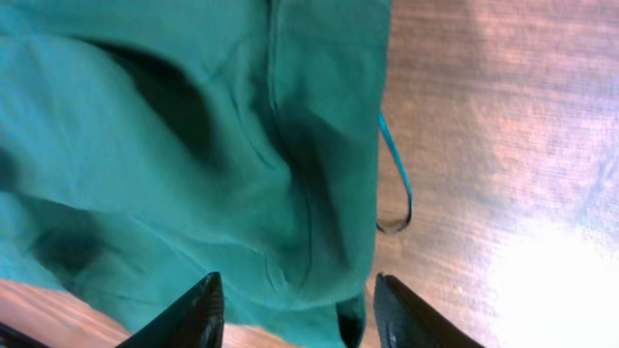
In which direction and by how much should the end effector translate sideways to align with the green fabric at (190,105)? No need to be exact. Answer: Left: 7 cm.
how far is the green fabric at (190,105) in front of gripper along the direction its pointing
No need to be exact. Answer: Around 11 cm.
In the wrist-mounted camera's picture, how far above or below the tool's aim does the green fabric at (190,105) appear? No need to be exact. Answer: Up: 3 cm.
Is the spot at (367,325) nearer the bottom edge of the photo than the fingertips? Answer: Yes.
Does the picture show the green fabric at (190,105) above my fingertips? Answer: Yes.
